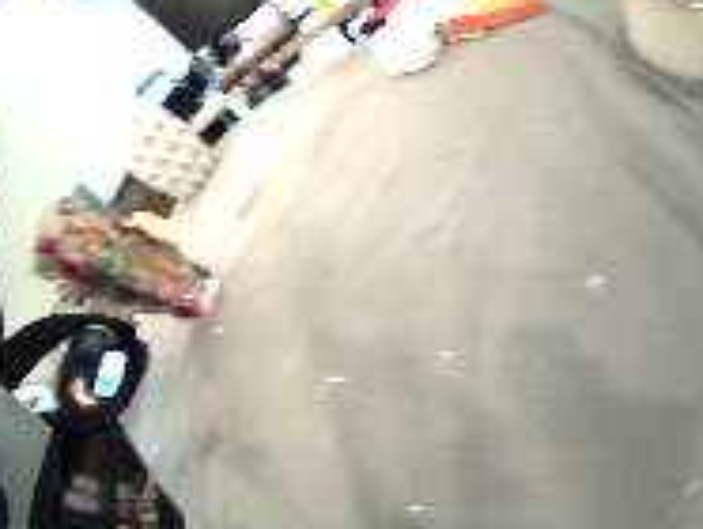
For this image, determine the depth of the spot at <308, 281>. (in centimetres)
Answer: I'd estimate 28.9 centimetres.
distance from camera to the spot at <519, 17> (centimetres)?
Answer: Depth: 26.4 centimetres.
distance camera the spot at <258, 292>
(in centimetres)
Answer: Looks like 33.1 centimetres.
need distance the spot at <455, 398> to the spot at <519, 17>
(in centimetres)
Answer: 44.4 centimetres or so.
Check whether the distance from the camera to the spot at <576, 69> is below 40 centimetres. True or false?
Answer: true
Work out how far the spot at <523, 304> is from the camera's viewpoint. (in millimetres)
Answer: Roughly 169 millimetres.
